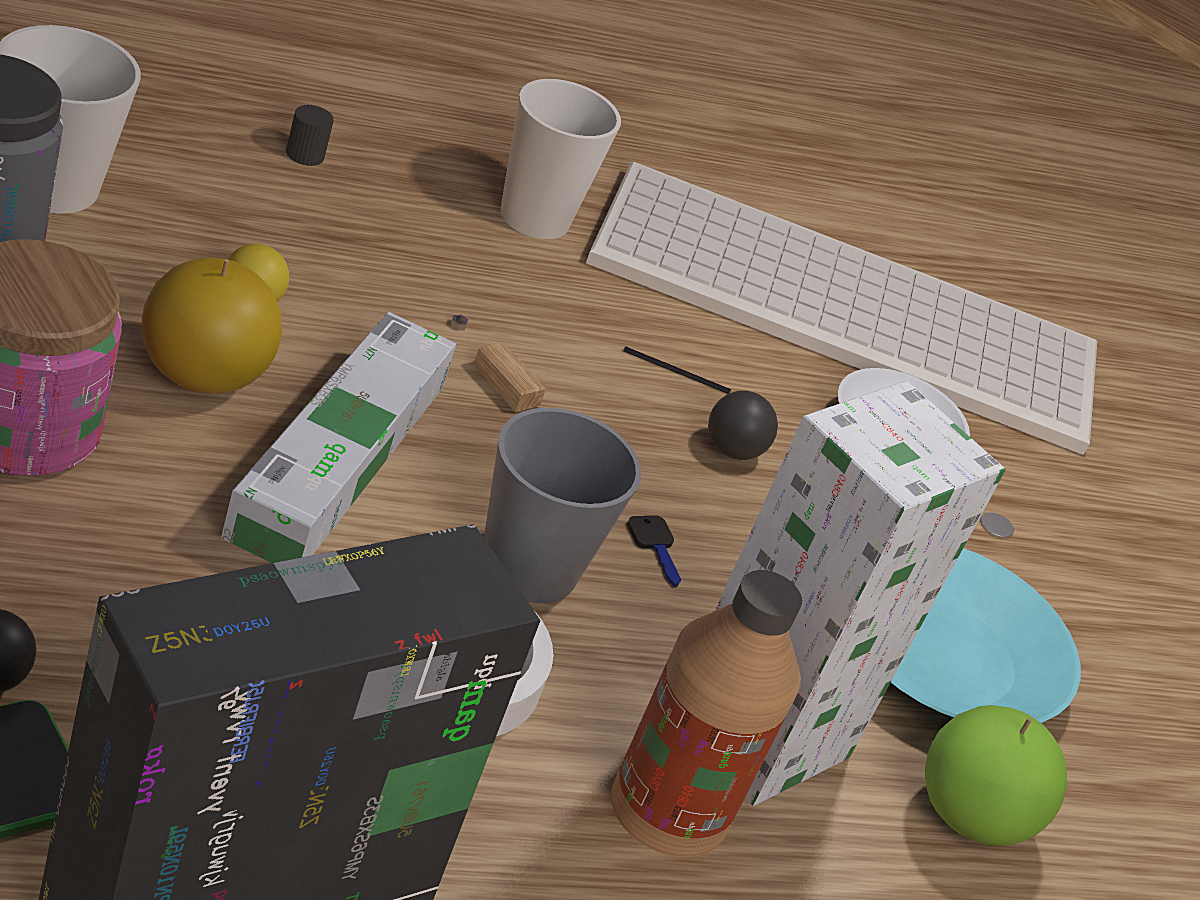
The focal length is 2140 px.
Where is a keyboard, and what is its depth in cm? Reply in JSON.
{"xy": [849, 304], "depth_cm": 146.7}
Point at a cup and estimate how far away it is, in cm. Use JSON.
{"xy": [555, 156], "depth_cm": 139.8}
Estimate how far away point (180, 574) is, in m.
1.114
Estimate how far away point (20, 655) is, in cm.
100.1
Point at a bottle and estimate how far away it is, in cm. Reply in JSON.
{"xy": [711, 720], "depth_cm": 100.6}
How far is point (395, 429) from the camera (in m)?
1.213
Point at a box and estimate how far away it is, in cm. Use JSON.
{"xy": [860, 559], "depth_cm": 100.5}
